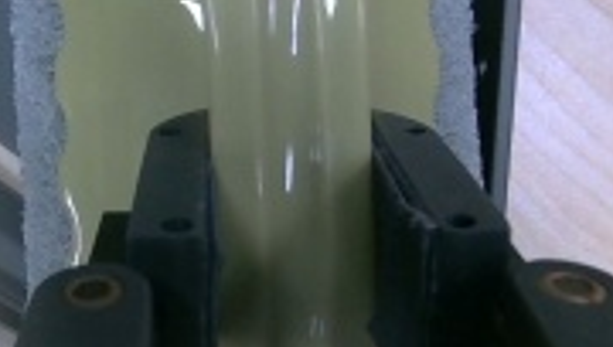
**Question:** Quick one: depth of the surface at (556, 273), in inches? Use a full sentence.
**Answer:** In camera coordinates, the surface at (556, 273) has a depth of 3.1in.

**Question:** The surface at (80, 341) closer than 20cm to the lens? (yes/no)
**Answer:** yes

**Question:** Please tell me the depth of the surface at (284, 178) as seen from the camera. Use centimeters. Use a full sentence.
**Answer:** Along the camera's viewing axis, the surface at (284, 178) is 8.9cm out.

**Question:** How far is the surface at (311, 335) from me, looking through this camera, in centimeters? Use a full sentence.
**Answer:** The z-distance from the camera to the surface at (311, 335) is 9.2cm.

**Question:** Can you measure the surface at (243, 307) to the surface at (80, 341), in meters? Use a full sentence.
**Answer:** The surface at (243, 307) and the surface at (80, 341) are 0.030m apart.

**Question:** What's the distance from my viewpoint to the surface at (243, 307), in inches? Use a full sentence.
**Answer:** The surface at (243, 307) appears at a camera distance of 3.6in.

